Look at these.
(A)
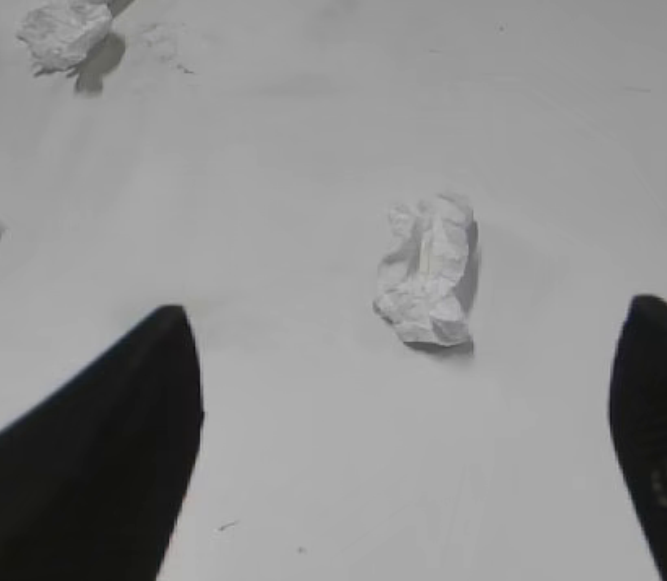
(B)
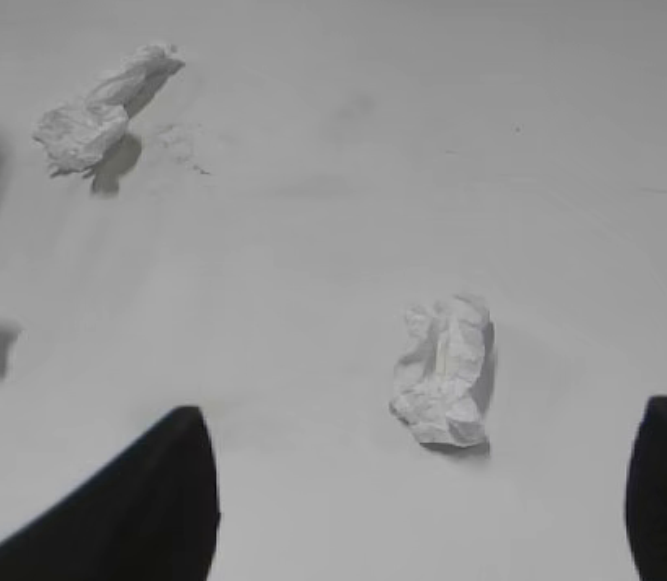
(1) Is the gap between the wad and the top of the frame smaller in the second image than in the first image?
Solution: no
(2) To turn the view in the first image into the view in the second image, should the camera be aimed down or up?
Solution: up
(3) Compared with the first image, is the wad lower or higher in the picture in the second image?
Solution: lower
